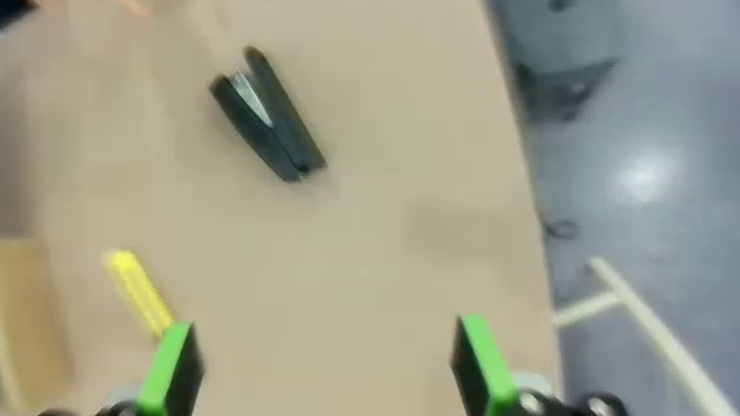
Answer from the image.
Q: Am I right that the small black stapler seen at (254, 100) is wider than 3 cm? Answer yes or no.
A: Yes
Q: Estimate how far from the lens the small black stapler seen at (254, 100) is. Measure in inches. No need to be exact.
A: 15
